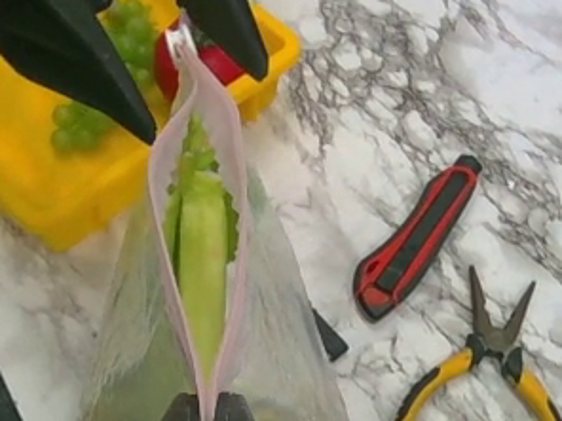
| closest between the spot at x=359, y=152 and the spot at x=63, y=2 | spot at x=63, y=2 |
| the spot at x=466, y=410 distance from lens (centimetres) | 48.2 |
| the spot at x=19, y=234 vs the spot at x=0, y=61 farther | spot at x=0, y=61 |
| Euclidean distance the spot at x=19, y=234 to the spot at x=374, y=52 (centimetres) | 33.1 |
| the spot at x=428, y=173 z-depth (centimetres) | 59.0 |
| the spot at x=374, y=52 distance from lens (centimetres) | 65.9 |
